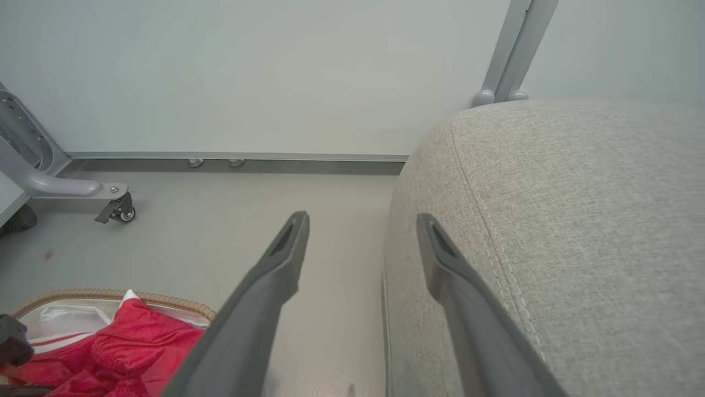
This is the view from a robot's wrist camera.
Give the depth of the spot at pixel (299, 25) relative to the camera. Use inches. 17 inches
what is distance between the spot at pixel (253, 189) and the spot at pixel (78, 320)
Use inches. 15 inches
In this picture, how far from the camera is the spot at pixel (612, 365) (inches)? 4 inches
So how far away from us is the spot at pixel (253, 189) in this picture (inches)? 25 inches
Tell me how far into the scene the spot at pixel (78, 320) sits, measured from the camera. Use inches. 13 inches
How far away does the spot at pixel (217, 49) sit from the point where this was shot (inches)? 18 inches
